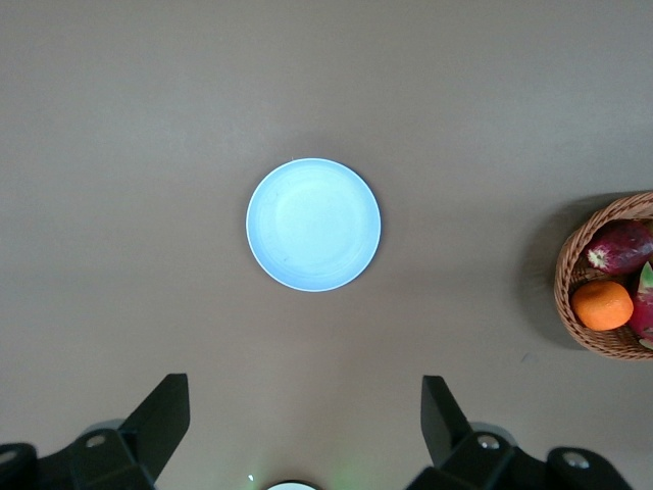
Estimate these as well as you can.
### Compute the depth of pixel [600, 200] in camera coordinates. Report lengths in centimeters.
58.5 centimeters

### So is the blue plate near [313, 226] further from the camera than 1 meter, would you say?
nope

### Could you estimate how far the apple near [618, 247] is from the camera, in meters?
0.518 meters

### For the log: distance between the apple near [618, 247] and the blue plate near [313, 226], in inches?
16.4 inches

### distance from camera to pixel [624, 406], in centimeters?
65.4 centimeters

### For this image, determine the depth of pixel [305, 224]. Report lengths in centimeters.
60.0 centimeters

